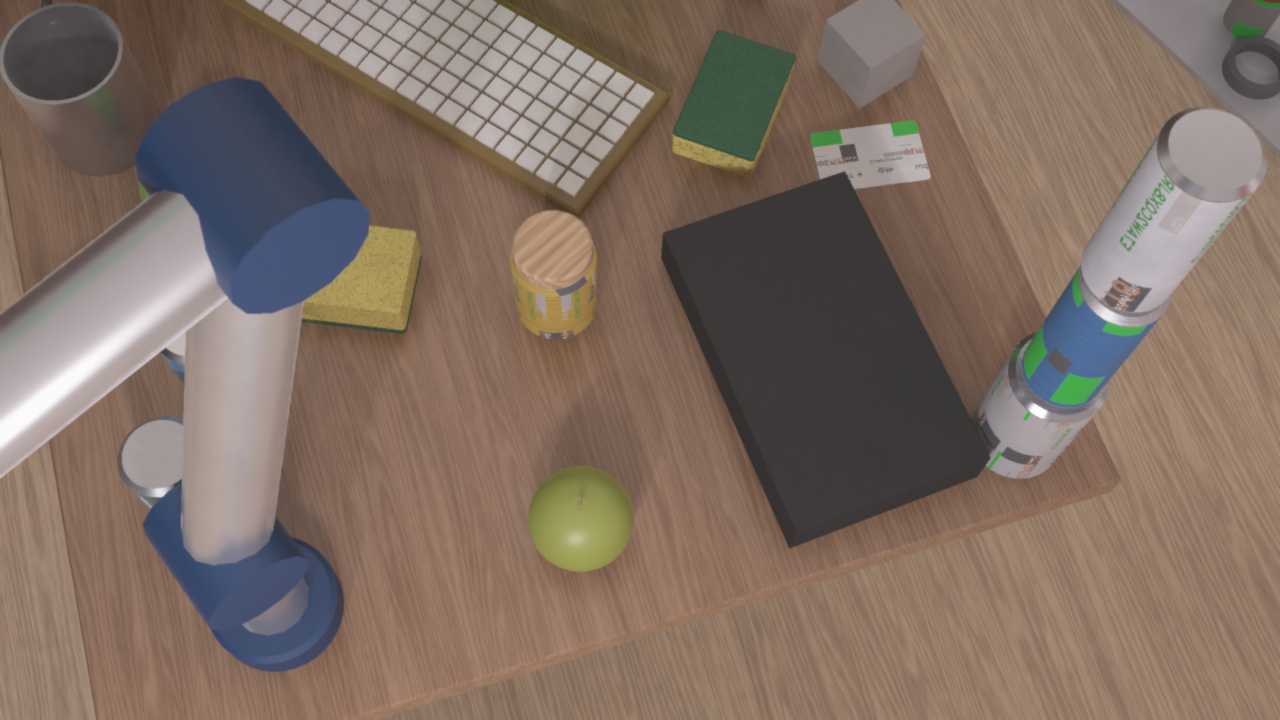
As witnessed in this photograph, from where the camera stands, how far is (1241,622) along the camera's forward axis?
6.369ft

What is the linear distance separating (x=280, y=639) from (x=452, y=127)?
0.414 metres

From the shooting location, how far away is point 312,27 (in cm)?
117.0

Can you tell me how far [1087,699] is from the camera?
1898mm

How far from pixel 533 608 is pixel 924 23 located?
156.1 centimetres

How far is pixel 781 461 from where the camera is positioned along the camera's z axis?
1007mm

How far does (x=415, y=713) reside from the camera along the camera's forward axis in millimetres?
1876

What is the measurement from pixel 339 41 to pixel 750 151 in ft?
1.113

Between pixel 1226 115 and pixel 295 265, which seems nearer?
pixel 295 265

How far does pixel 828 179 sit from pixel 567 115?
21.1 centimetres

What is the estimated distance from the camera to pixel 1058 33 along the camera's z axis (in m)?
2.302

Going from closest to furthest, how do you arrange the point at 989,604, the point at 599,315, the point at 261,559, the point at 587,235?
1. the point at 261,559
2. the point at 587,235
3. the point at 599,315
4. the point at 989,604

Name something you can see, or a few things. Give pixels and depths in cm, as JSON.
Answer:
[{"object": "card", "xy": [872, 154], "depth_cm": 115.2}, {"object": "mug", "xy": [70, 68], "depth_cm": 113.6}]

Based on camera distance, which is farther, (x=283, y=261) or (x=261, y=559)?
(x=261, y=559)

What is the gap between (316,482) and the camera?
3.414 feet

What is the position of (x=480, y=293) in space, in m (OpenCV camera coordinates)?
(-0.119, -0.050, 1.100)

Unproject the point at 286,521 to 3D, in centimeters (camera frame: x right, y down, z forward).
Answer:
(-24.7, 11.3, 102.9)

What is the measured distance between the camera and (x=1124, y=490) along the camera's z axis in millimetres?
2010
